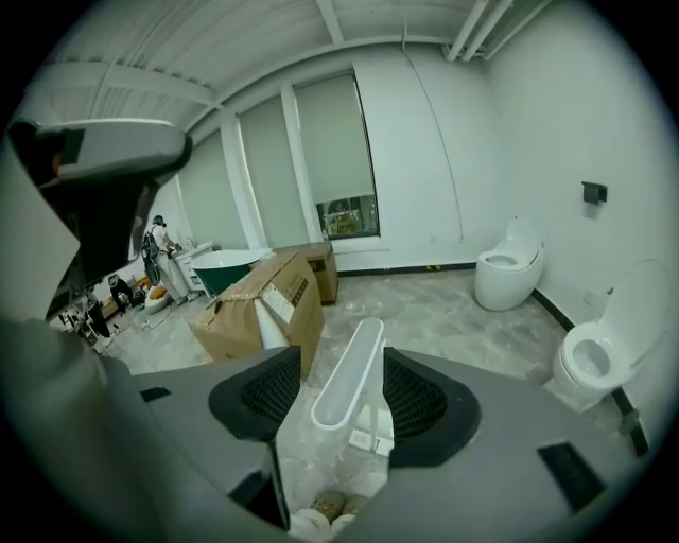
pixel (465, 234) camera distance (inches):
59.2
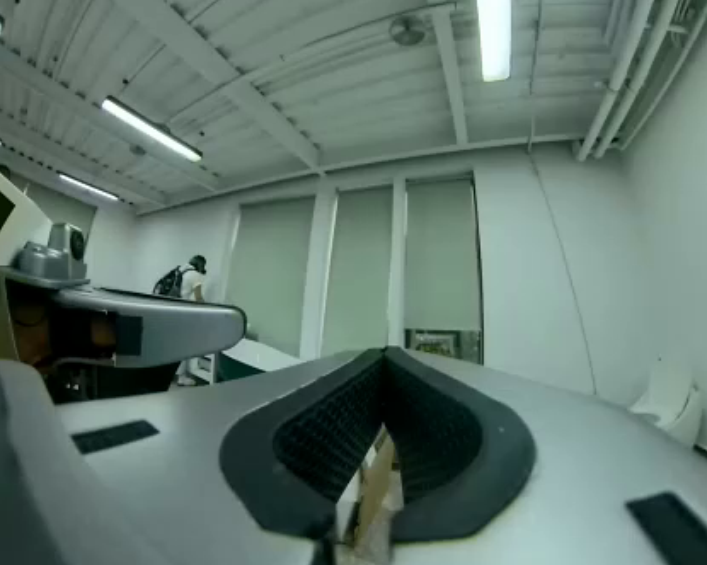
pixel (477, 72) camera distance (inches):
54.4
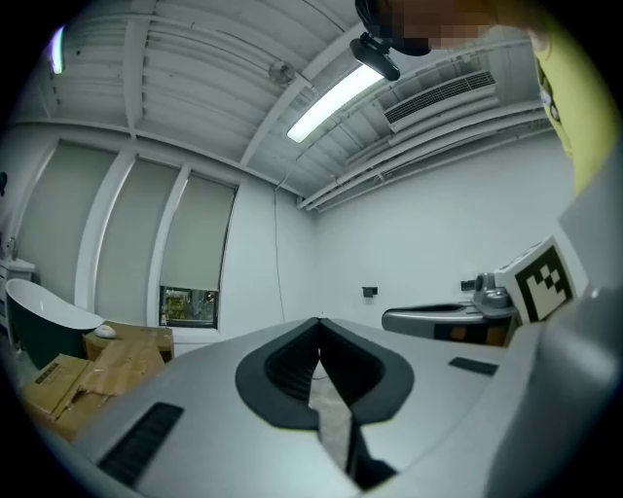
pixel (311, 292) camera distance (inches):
97.3
